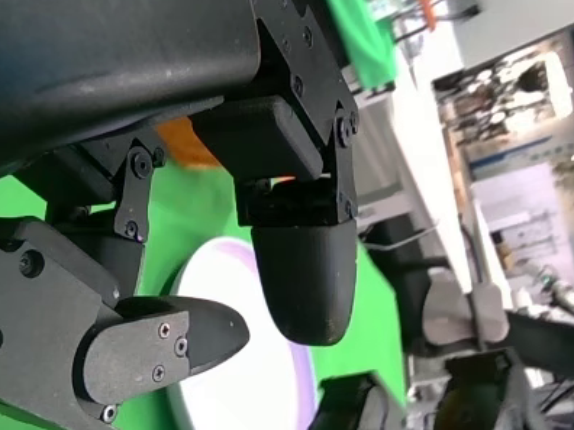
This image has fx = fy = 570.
[request] Depth reading at the plate at pixel <241, 395>, in millimetres? No need to be exact. Answer in JSON.
[reply] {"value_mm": 430}
[request] Which is nearer to the camera, would you say: the spot at <535, 177> or the spot at <190, 165>? Answer in JSON.
[reply] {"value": "spot at <190, 165>"}
[request] How far back from the lens is the spot at <439, 322>, in millimetres? No need to be exact. Answer in JSON.
[reply] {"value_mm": 1954}
[request] depth of the spot at <499, 190>
Answer in millimetres. No need to be exact. Answer in JSON.
[reply] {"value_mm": 6138}
